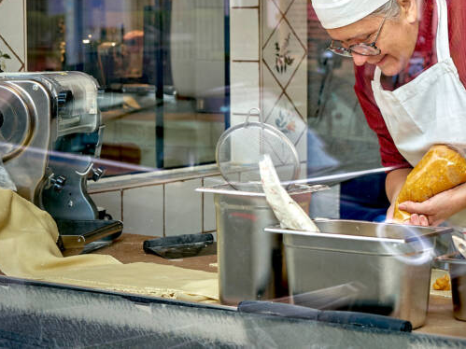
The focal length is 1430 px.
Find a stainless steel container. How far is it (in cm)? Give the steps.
Location: (364, 266)
Endpoints: (267, 230), (430, 275)
Span in the image = √((430 - 267)² + (275 - 230)²) = 169 px
True span ≈ 28.2 cm
Distance = focal length · true span / span in the image = 1430 · 28.2 / 169 = 238.6 cm
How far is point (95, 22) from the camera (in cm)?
337.7
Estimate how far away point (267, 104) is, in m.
3.509
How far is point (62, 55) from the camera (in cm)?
335.4
